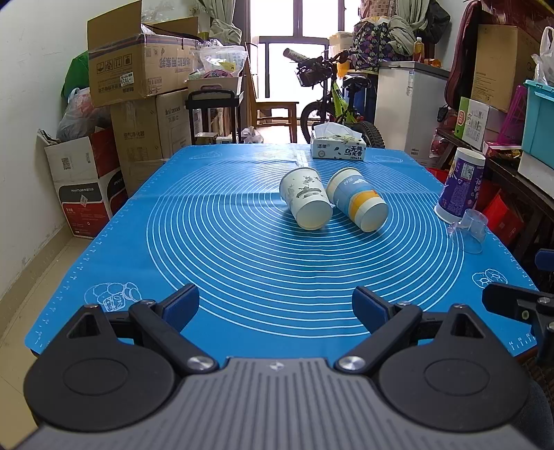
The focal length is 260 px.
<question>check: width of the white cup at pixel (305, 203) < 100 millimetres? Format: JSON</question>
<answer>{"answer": true}</answer>
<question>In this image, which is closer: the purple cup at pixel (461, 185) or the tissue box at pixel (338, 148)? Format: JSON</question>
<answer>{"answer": "purple cup"}</answer>
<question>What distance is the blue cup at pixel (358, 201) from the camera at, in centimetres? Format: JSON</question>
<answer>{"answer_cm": 34.1}</answer>
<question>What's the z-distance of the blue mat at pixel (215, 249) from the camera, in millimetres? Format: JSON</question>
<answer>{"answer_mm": 324}</answer>
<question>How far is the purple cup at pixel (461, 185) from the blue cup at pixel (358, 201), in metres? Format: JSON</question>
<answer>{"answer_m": 0.193}</answer>
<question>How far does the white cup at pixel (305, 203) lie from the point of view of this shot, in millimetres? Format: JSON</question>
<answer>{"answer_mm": 334}</answer>
